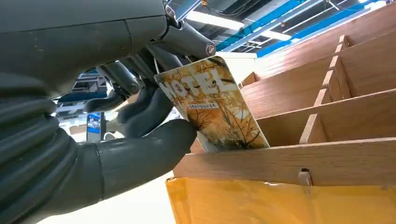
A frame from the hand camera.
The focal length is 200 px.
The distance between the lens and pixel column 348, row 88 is 155 millimeters.
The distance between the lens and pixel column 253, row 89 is 206 millimeters.
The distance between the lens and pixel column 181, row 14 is 2907 millimeters.
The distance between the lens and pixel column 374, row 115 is 96 millimeters.
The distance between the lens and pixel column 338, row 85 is 141 millimeters.
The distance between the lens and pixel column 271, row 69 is 245 millimeters.
